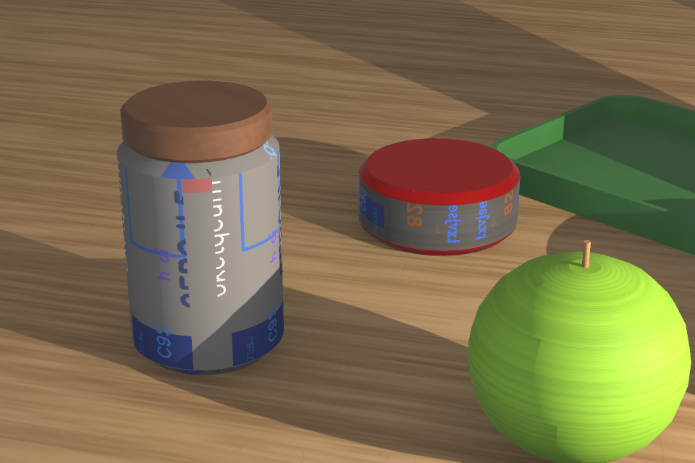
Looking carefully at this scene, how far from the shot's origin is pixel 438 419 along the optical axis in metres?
0.533

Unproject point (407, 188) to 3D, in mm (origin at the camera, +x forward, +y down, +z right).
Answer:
(661, -22, 31)

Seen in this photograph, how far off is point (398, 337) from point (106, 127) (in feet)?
1.069

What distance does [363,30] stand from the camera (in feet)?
3.414

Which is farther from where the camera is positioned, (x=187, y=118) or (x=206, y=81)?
(x=206, y=81)

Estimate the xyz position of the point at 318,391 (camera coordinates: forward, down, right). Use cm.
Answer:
(55.3, 6.7, -1.2)

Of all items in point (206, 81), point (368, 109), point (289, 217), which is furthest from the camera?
point (368, 109)

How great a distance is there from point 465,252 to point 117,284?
0.577 feet

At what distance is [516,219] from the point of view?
69.0 cm

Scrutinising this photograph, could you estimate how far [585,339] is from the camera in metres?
0.462

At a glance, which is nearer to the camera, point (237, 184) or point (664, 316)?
point (664, 316)

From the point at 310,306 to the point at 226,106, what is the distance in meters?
0.125

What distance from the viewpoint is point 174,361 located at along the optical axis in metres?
0.557

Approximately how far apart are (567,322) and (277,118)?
0.424 m

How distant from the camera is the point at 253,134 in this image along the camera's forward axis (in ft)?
1.729

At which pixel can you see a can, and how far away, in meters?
(438,196), 0.655 meters

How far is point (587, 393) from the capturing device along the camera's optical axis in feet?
1.515

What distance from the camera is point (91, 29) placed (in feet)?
3.429
